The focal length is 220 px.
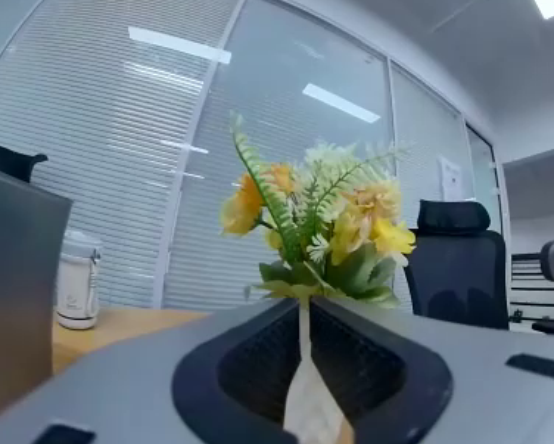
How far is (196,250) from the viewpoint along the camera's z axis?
0.777 metres

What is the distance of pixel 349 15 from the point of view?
111.2 centimetres

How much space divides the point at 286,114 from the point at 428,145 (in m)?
1.070

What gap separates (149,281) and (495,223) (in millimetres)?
2882

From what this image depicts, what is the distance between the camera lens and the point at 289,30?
951 millimetres

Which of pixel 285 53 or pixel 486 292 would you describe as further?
pixel 285 53

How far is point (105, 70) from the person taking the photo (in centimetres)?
64.5

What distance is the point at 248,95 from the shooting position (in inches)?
33.86

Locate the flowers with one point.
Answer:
[324,222]

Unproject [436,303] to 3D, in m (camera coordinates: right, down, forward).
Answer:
(0.596, 0.332, 0.726)

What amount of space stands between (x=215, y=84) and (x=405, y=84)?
1.347m

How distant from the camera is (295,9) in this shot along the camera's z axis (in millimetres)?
960

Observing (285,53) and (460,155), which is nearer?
(285,53)

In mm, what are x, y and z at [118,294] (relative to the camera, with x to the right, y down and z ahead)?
(-531, 258, 677)

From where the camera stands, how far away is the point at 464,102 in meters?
1.606

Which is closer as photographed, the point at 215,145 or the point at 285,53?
the point at 215,145

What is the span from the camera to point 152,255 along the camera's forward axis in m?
0.725

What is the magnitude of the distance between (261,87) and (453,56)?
2499 mm
